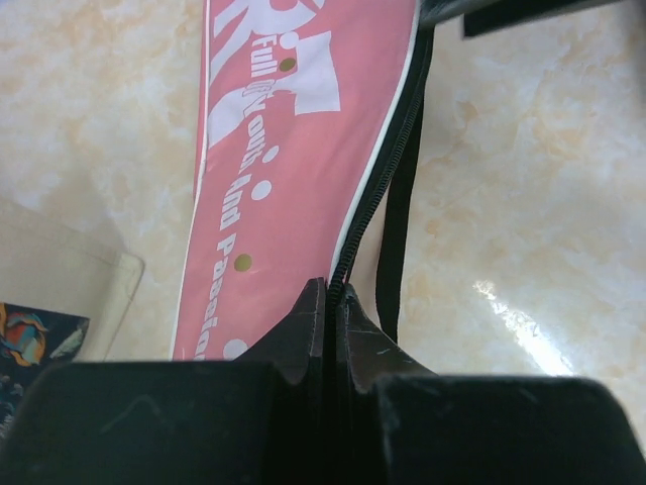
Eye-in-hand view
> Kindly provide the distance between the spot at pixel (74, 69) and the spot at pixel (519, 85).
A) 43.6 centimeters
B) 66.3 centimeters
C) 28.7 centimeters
A
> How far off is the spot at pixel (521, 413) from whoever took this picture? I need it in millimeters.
31 millimeters
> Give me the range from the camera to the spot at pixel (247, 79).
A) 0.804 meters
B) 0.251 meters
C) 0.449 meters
B
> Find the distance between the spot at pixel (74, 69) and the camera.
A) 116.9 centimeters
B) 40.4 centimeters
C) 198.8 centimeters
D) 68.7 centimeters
B
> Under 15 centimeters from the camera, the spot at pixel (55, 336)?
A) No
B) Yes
A
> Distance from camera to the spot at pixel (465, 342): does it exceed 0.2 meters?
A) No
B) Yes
B
